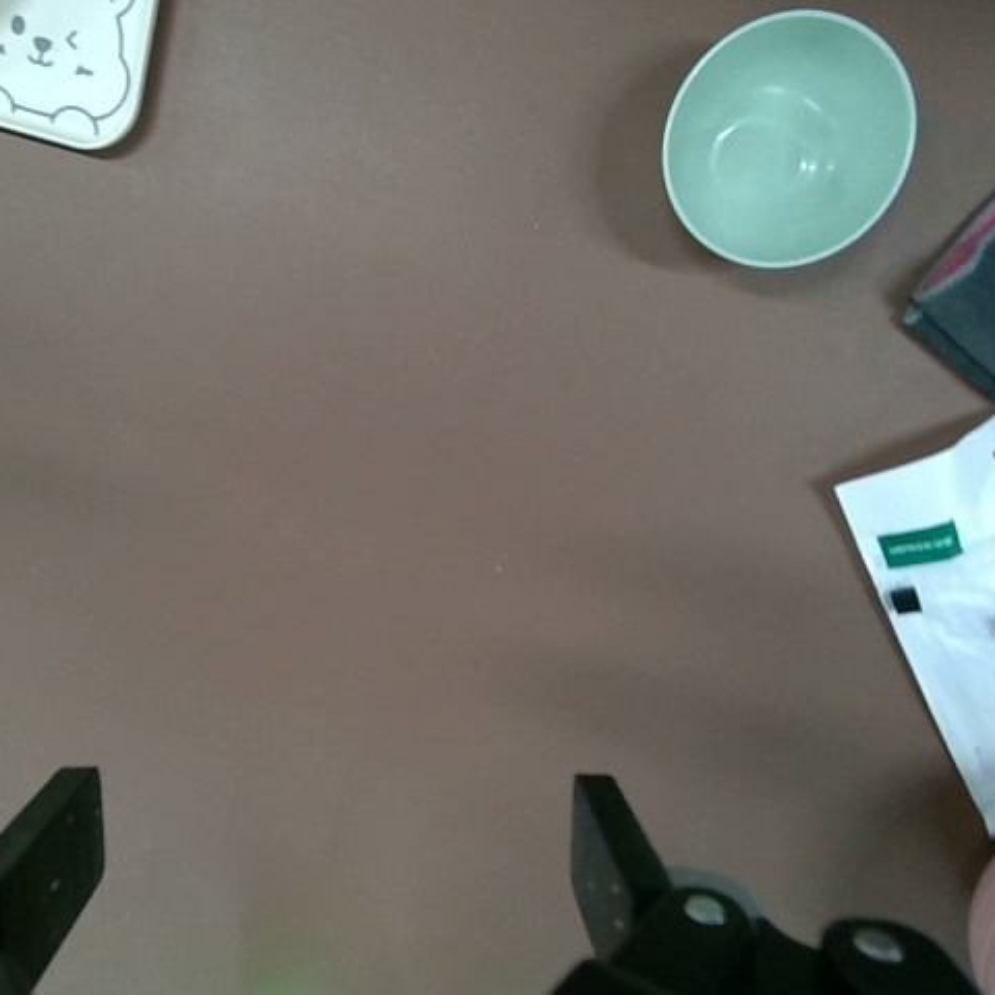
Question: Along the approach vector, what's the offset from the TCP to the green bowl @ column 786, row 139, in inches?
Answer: 11.7

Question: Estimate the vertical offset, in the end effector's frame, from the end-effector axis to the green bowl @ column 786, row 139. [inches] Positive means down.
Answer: -8.8

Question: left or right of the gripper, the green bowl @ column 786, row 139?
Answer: right

